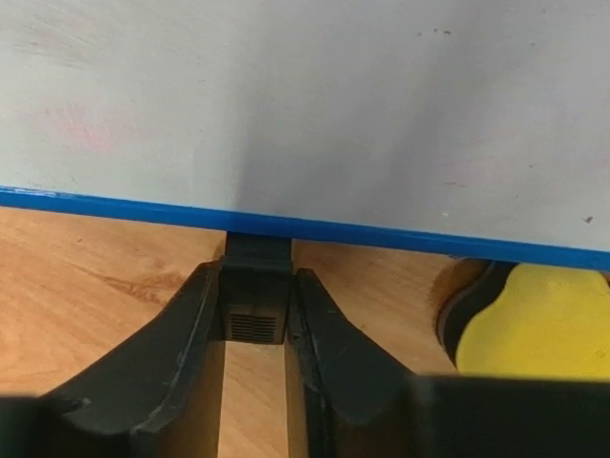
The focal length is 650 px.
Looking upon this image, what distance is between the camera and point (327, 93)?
0.128 m

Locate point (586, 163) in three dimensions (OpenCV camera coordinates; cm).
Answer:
(5.6, -1.3, 13.4)

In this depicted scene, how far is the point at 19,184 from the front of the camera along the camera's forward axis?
0.435 ft

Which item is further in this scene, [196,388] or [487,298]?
[487,298]

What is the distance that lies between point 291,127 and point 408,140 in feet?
0.077

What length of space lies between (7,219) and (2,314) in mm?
25

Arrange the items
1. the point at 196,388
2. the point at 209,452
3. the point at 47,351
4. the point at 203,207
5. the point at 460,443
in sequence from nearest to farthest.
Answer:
the point at 460,443
the point at 196,388
the point at 209,452
the point at 203,207
the point at 47,351

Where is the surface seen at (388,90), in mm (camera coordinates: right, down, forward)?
(16, -27, 128)

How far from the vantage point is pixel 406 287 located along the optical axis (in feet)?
0.508

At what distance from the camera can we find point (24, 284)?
0.152m

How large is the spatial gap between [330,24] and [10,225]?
8.6 centimetres

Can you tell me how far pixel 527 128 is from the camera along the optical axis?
0.431 ft

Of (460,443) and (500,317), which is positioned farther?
(500,317)

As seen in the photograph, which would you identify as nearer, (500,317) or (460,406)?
(460,406)

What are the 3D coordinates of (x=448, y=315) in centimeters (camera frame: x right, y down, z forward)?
(3.2, 1.9, 15.2)

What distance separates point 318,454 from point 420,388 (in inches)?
1.19

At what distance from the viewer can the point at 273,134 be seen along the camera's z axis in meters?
0.131

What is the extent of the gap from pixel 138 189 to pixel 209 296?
29mm

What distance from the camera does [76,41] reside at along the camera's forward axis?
4.60 inches

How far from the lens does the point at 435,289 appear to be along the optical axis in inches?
6.10

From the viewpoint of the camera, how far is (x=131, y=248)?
149 millimetres

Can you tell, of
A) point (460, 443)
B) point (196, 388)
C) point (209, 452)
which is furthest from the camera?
point (209, 452)
